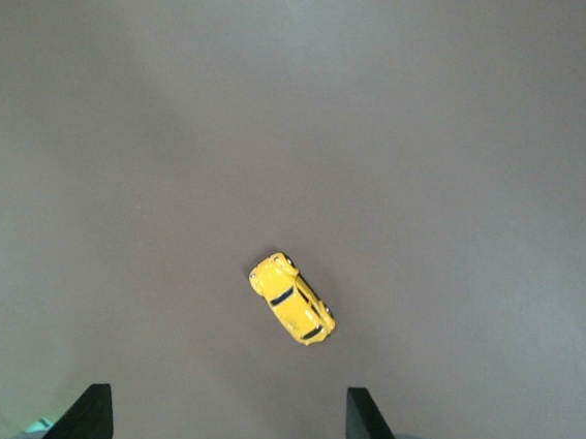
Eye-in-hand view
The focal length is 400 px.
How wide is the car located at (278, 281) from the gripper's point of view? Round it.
5 centimetres
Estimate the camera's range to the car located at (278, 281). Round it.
40 centimetres
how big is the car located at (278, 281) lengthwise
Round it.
10 centimetres
